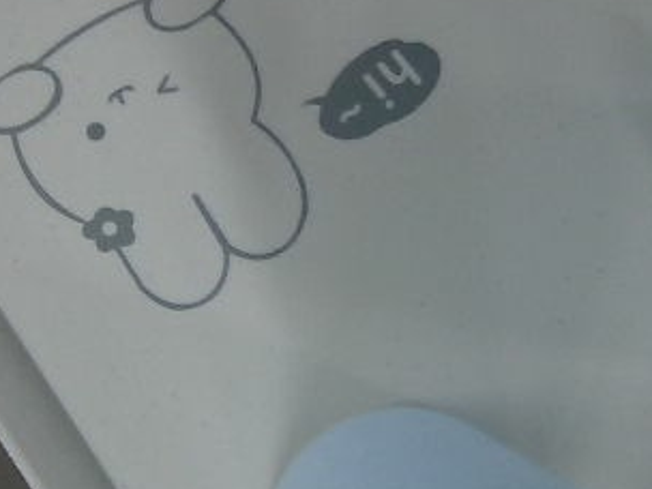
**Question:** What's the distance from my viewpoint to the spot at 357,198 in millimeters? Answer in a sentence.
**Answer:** Its depth is about 214 mm.

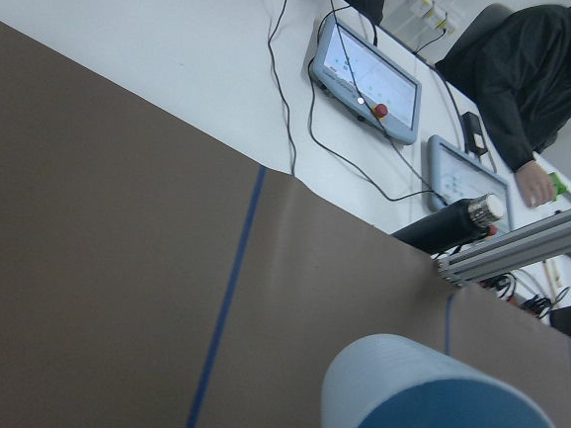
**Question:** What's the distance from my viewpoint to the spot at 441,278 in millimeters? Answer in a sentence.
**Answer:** Its depth is about 785 mm.

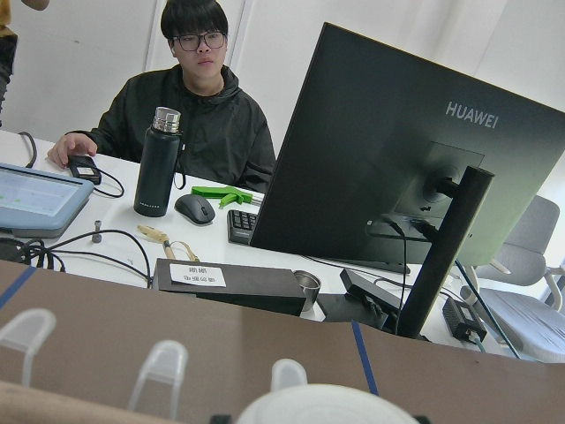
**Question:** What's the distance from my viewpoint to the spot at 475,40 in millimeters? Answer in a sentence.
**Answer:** Its depth is about 1704 mm.

